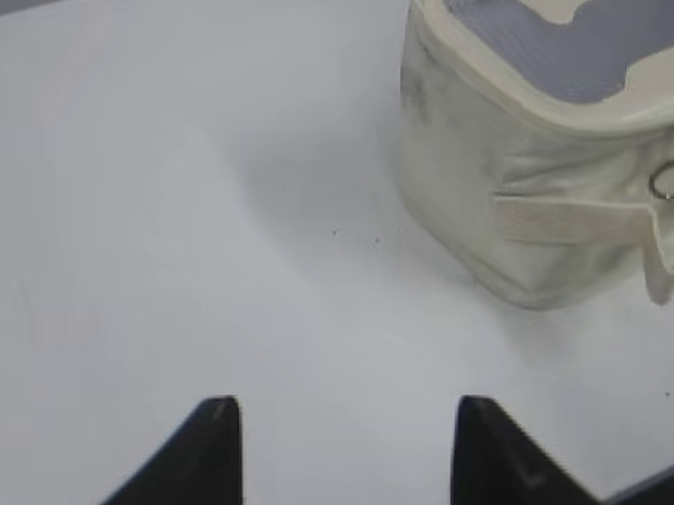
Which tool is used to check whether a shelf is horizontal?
A spirit level.

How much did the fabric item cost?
Can't tell from the photo.

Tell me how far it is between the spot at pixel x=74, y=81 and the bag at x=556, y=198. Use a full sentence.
The distance separating the spot at pixel x=74, y=81 and the bag at x=556, y=198 is roughly 15.7 inches.

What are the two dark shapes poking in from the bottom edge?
The gripper's fingers.

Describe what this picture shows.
A cream fabric item with a strap and a metal ring sits on a plain white surface, with two dark gripper fingers at the bottom edge.

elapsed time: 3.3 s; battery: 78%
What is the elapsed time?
3.3 s

